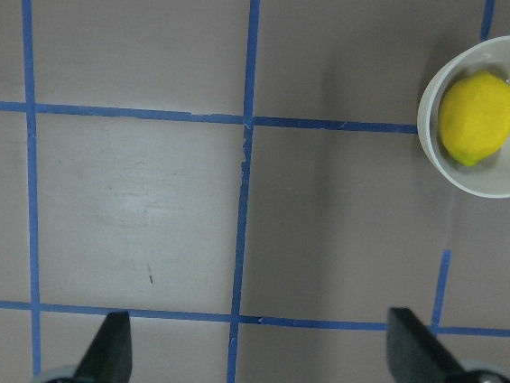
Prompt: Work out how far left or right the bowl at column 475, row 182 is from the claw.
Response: right by 24.1 centimeters

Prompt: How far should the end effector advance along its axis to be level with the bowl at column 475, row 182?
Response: about 26.9 centimeters

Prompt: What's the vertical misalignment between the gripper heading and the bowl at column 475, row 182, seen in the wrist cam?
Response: up by 1.3 centimeters

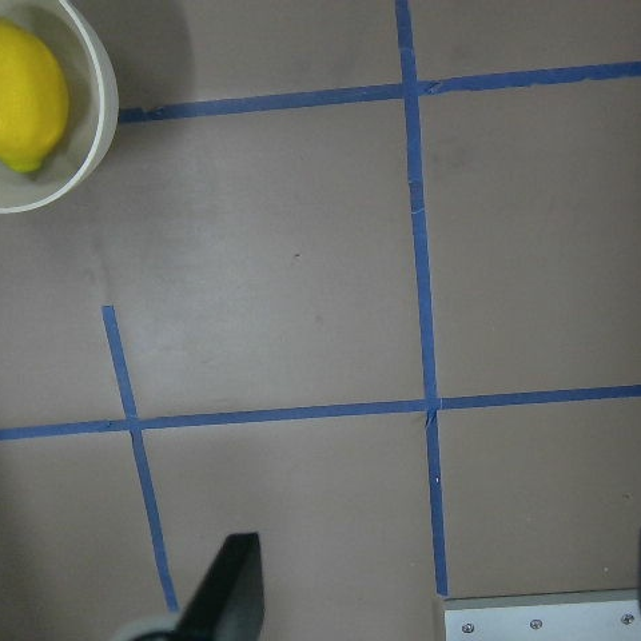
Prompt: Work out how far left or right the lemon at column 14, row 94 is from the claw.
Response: left by 25.3 centimeters

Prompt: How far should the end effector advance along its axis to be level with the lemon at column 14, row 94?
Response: about 24.3 centimeters

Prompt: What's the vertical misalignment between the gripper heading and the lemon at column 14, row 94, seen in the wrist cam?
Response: up by 17.2 centimeters

